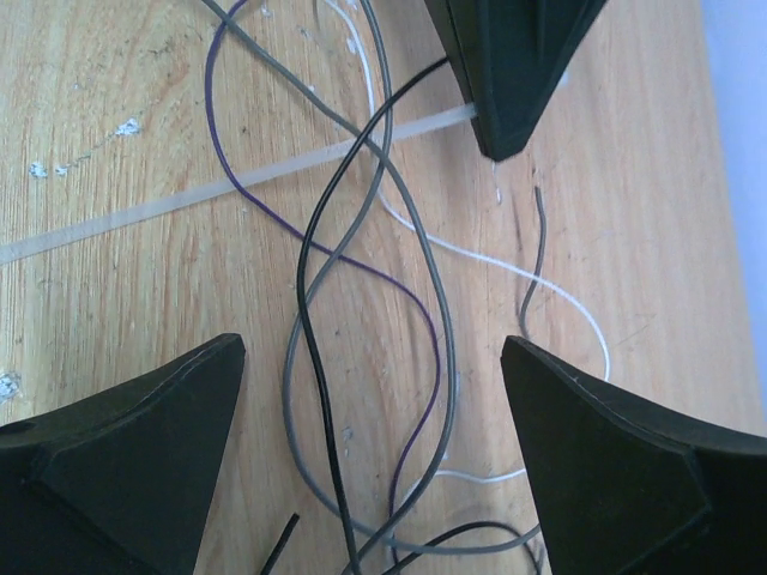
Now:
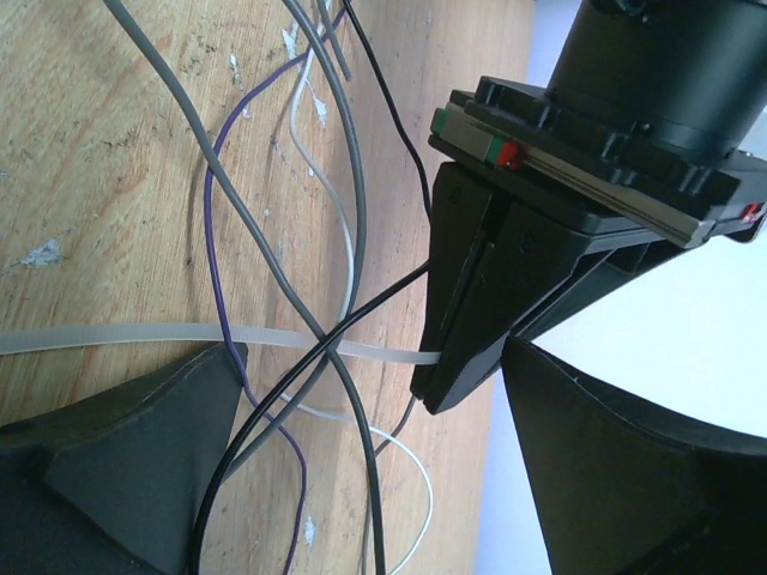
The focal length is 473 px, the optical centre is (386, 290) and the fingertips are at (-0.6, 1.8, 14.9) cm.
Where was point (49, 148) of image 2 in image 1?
[113, 60]
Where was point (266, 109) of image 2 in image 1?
[286, 5]
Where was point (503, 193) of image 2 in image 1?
out of view
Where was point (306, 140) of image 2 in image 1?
[337, 24]
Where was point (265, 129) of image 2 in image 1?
[289, 22]
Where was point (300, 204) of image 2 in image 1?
[348, 78]
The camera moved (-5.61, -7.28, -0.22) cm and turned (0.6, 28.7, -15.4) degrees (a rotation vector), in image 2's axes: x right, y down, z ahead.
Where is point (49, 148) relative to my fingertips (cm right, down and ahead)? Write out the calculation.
In image 1: (113, 60)
Lens distortion: small
Corrected for the turn = (113, 60) rotated by (-0.6, -28.7, 15.4) degrees = (-233, -206)
Parallax in y = -206 − 148 = -354 px
Pixels from centre = -206 − 290 = -496 px
Depth = (focal length × move down − pixels from centre × move ahead) ÷ parallax = (473 × (-7.28) − (-496) × (-0.22)) ÷ (-354) = (-3443.44 − 109.12) ÷ (-354) = -3552.56 ÷ (-354) = 10.0 cm
Right of the camera = (x − centre x) × depth ÷ focal length = (49 − 386) × 10.0 ÷ 473 = -7.1 cm
Down from the camera = (y − centre y) × depth ÷ focal length = (148 − 290) × 10.0 ÷ 473 = -3.0 cm
Offset = (right, down, depth) − fingertips = (-7.1, -3.0, 10.0) − (-0.6, 1.8, 14.9) = (-6.5, -4.8, -4.9) cm
Between the fingers? no
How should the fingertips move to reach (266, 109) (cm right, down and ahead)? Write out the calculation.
In image 1: (286, 5)
Lens distortion: small
Corrected for the turn = (286, 5) rotated by (-0.6, -28.7, 15.4) degrees = (98, -107)
Parallax in y = -107 − 109 = -216 px
Pixels from centre = -107 − 290 = -397 px
Depth = (focal length × move down − pixels from centre × move ahead) ÷ parallax = (473 × (-7.28) − (-397) × (-0.22)) ÷ (-216) = (-3443.44 − 87.34) ÷ (-216) = -3530.78 ÷ (-216) = 16.3 cm
Right of the camera = (x − centre x) × depth ÷ focal length = (266 − 386) × 16.3 ÷ 473 = -4.1 cm
Down from the camera = (y − centre y) × depth ÷ focal length = (109 − 290) × 16.3 ÷ 473 = -6.2 cm
Offset = (right, down, depth) − fingertips = (-4.1, -6.2, 16.3) − (-0.6, 1.8, 14.9) = (-3.5, -8.0, 1.4) cm
Between the fingers? no
